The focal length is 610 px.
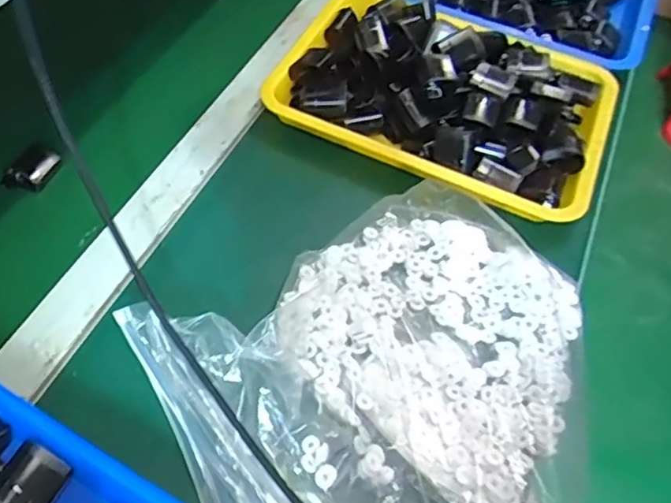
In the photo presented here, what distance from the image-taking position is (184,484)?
417 millimetres

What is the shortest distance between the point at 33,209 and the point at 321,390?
1.028 feet

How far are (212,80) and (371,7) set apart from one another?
20.7 centimetres

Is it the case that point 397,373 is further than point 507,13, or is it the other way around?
point 507,13

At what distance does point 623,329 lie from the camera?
1.734m

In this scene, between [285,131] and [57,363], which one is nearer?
[57,363]

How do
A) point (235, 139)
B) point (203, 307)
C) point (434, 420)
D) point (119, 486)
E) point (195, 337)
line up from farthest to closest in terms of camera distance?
point (235, 139) → point (203, 307) → point (434, 420) → point (195, 337) → point (119, 486)

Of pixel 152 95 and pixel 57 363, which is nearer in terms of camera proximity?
pixel 57 363

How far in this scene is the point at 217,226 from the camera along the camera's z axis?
57.5cm

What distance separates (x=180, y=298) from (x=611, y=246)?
1.500m

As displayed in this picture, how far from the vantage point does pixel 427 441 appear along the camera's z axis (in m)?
0.463

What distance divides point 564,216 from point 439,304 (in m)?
0.154

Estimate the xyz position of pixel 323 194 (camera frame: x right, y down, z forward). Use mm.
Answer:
(-16, -59, 647)

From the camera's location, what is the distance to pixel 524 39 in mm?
770

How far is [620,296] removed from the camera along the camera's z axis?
1750mm

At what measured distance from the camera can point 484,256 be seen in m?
0.595

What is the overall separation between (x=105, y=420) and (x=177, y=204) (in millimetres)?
219

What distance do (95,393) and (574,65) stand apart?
62.9cm

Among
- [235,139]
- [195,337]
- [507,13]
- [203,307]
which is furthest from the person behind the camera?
[507,13]

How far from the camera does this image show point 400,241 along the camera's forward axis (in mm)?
586

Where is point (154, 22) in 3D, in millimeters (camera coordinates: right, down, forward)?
(-238, -300, 778)

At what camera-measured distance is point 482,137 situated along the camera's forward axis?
0.654 meters

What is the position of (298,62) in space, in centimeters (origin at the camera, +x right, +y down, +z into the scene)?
(-4.5, -20.8, 68.7)
